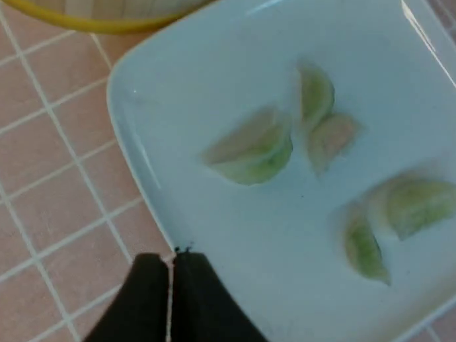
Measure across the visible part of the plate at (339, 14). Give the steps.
True span ≈ 23.9 cm
Edge pixels: (216, 2), (432, 317)
Span in the image = √((432 − 216)² + (317 − 2)²) = 382 px
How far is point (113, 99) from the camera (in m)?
0.355
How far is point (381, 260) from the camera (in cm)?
38.0
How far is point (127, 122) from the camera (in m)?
0.361
